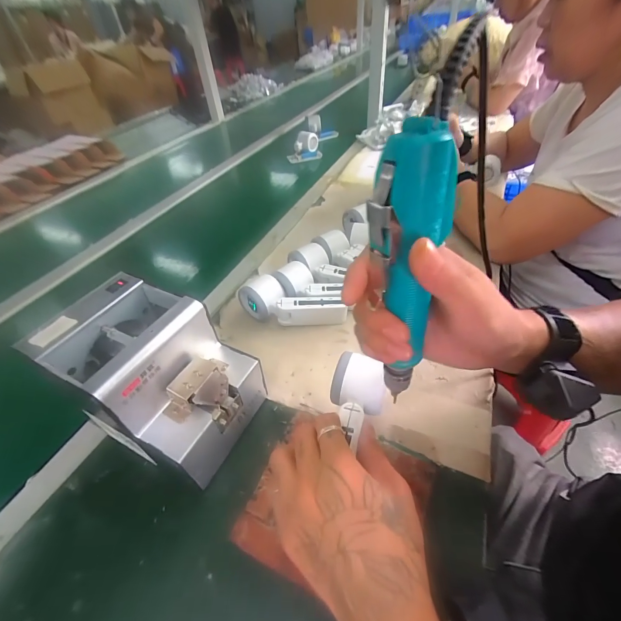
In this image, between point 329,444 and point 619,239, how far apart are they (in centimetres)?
61.4

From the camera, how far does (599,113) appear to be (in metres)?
0.462

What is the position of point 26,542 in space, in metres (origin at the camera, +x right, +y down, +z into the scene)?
(-0.261, 0.213, 0.296)

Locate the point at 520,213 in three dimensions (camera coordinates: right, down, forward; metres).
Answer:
(0.323, -0.149, 0.494)

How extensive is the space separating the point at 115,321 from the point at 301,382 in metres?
0.224

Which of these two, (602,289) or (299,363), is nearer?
(299,363)

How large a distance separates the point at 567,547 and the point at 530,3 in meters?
1.570

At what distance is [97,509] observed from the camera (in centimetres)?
32.2

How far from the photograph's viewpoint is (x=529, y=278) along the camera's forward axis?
0.666 m

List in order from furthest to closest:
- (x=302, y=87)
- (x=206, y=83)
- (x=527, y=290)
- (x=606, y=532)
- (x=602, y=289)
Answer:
(x=302, y=87) > (x=206, y=83) > (x=527, y=290) > (x=602, y=289) > (x=606, y=532)

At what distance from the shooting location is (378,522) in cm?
20.4

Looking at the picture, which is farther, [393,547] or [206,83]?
[206,83]

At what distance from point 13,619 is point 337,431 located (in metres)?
0.310

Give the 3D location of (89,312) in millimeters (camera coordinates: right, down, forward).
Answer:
(-217, 2, 315)

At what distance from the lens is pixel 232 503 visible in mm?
318

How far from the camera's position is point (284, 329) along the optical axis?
1.574 ft

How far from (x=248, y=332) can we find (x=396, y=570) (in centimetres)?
34.6

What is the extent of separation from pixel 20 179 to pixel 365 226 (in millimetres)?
982

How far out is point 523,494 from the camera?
427mm

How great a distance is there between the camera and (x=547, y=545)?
0.368m

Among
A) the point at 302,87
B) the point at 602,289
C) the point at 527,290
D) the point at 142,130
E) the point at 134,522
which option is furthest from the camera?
the point at 302,87

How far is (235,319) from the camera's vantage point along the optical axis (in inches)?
19.72
